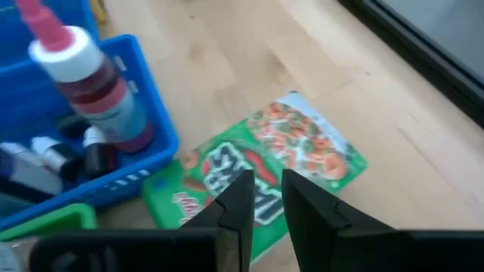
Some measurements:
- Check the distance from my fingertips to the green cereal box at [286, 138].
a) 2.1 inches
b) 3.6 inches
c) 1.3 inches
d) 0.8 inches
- a
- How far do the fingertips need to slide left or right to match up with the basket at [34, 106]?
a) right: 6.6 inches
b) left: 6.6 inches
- b
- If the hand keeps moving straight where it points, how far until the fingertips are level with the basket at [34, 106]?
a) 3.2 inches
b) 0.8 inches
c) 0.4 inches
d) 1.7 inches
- a
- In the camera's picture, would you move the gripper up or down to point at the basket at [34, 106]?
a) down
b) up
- b
